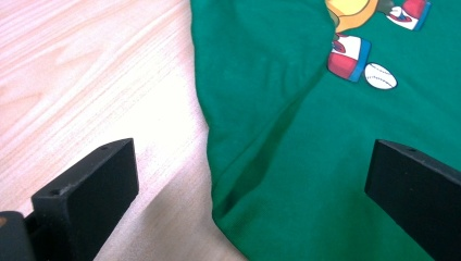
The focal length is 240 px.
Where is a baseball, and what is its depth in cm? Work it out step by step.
Location: (382, 76)
Edge pixels: (365, 68), (393, 87)
Apparent size = sqrt((393 - 365)^2 + (87 - 68)^2) = 34 px
Actual size: about 1.8 cm
Depth = focal length * actual size / apparent size = 240 * 1.8 / 34 = 12.7 cm
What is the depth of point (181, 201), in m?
0.105
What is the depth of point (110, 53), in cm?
15.0
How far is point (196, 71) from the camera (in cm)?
13.7
